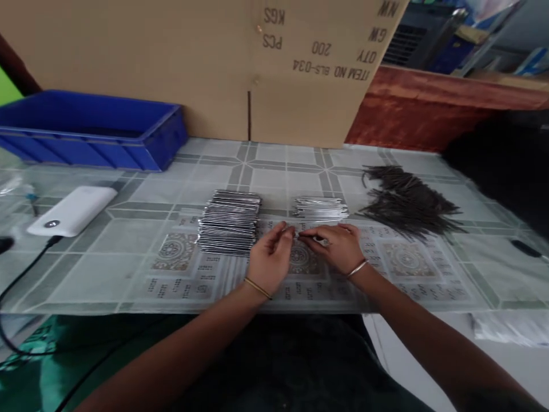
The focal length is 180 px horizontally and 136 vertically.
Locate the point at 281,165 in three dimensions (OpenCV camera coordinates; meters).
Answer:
(0.024, -0.175, 0.589)

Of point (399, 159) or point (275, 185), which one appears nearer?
point (275, 185)

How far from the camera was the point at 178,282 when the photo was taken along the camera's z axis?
1.038 ft

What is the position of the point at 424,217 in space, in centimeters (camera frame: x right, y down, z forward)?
(41.0, 4.0, 47.2)

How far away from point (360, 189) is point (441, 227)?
247mm

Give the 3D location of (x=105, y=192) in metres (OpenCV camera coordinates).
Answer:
(-0.362, -0.039, 0.410)

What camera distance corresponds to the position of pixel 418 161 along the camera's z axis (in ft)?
2.279

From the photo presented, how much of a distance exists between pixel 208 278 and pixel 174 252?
0.096 metres

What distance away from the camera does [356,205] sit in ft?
1.601

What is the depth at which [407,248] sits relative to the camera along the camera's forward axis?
1.339 feet

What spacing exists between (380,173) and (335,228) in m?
0.379

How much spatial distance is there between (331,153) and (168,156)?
20.98 inches

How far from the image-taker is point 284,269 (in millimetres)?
254

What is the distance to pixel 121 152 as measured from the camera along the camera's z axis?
0.431m

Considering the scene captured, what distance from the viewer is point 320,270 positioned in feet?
1.159

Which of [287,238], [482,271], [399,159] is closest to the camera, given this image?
[287,238]

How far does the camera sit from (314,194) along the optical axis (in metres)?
0.506

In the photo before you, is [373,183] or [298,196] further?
[373,183]

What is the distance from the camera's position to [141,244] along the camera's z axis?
1.192 feet

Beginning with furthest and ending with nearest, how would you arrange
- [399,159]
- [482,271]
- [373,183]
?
[399,159], [373,183], [482,271]

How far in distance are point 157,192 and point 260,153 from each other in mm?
349

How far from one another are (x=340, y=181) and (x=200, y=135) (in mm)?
521

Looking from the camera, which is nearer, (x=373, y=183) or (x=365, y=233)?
(x=365, y=233)
